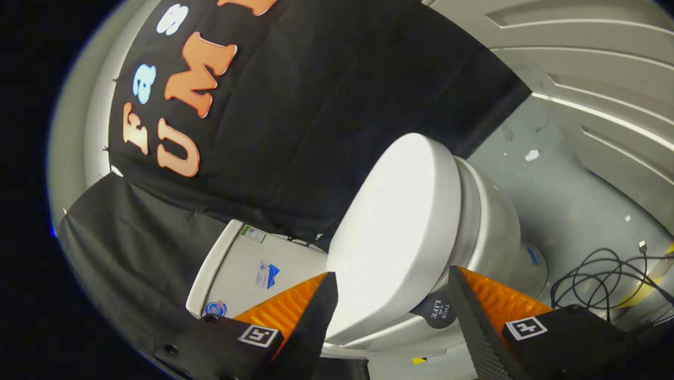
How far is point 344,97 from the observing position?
92.5 centimetres

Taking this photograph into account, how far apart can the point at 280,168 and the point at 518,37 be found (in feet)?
3.857

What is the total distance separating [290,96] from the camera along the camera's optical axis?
0.938m

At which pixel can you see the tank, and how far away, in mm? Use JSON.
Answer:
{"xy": [247, 269], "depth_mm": 550}

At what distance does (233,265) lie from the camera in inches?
21.21

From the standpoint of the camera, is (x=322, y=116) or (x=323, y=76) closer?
(x=323, y=76)

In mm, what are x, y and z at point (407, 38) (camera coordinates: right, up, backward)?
(237, 684, -718)

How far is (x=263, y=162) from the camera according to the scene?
46.81 inches

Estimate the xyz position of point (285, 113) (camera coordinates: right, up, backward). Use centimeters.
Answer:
(-24.5, 38.2, -99.6)

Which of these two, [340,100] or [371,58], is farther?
[340,100]

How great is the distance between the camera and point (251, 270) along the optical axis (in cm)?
55.2

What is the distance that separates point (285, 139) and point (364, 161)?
0.404 metres

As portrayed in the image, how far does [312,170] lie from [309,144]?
173mm

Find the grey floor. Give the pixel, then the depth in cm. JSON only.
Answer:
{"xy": [571, 200], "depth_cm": 37.7}

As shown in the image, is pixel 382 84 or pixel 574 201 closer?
pixel 574 201

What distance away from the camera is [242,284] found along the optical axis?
0.504m

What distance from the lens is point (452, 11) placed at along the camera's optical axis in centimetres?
17.9

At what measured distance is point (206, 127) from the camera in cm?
106.3

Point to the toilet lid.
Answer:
[395, 236]

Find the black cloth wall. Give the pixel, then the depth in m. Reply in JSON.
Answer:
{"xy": [327, 92], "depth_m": 0.912}

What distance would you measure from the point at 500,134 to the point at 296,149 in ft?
3.033

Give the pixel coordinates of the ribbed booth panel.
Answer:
[607, 55]
